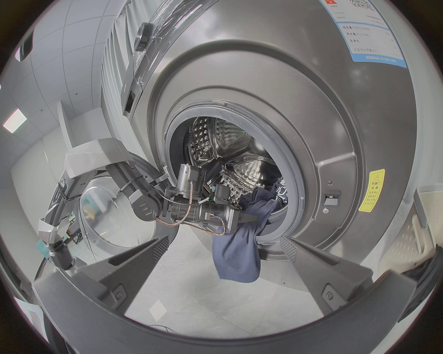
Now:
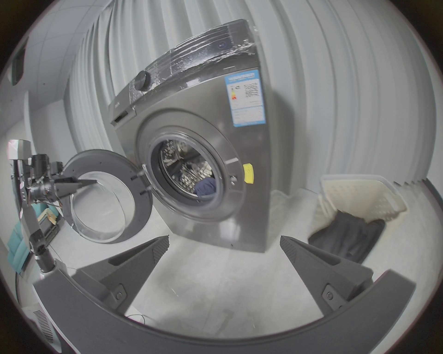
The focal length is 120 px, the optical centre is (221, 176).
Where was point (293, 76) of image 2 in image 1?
out of view
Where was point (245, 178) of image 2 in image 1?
[362, 203]
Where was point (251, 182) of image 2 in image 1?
[369, 210]
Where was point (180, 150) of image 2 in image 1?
[217, 146]
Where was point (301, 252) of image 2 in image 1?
on the gripper
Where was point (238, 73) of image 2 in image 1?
out of view
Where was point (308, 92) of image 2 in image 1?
out of view
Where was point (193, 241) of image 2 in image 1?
hidden
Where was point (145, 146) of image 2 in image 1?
[161, 138]
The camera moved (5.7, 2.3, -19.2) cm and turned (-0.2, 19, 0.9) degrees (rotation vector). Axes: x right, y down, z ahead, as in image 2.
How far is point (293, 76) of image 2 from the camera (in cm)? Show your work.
In image 1: out of view, so can't triangulate
Depth by eye ≈ 47.7 cm
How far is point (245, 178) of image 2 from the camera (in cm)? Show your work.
In image 1: (362, 203)
Lens distortion: too large to triangulate
Depth by eye ≈ 32.4 cm
